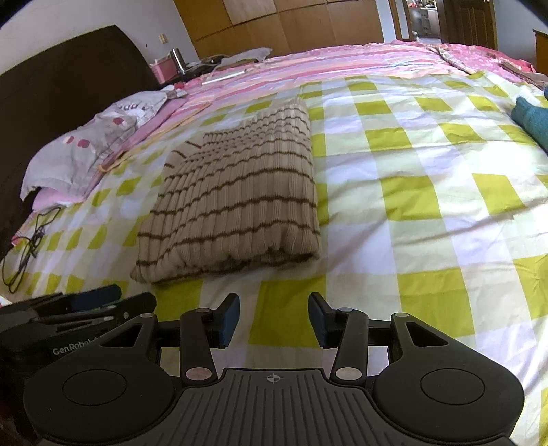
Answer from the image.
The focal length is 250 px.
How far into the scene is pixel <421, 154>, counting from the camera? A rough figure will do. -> 10 inches
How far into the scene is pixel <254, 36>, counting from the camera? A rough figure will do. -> 69 inches
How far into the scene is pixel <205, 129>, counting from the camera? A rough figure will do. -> 20 inches
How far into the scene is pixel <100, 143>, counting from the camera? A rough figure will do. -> 23 inches
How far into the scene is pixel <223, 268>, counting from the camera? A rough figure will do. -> 9 inches
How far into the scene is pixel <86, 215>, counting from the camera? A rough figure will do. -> 17 inches
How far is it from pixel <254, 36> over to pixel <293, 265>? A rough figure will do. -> 94 inches
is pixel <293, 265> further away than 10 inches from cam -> No
